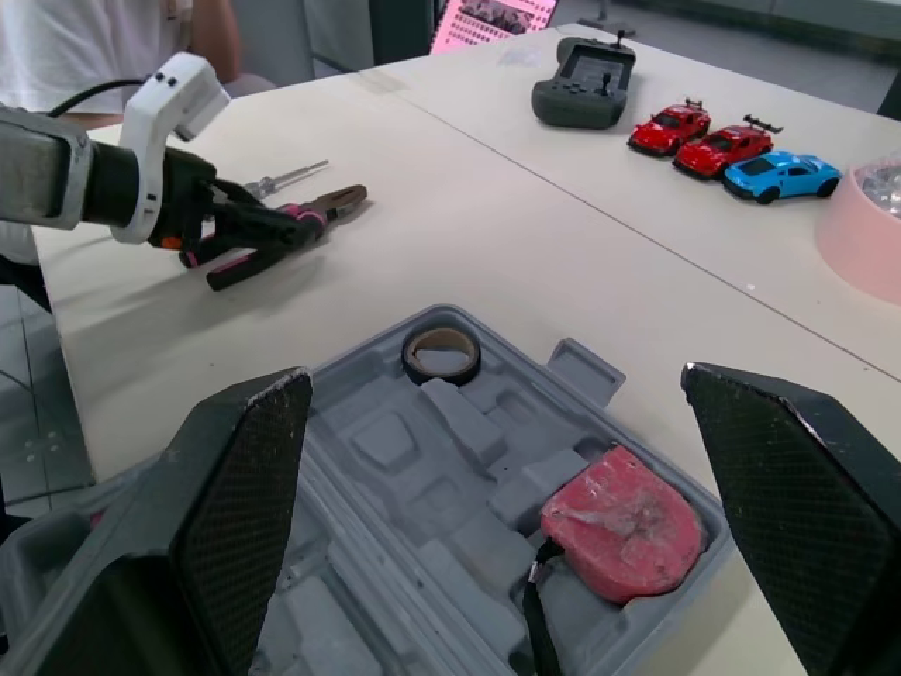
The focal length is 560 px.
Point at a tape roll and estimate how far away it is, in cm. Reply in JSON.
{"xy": [439, 337], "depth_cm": 32.9}
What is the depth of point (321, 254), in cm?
41.6
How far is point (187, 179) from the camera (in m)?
0.346
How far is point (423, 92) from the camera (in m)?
0.667
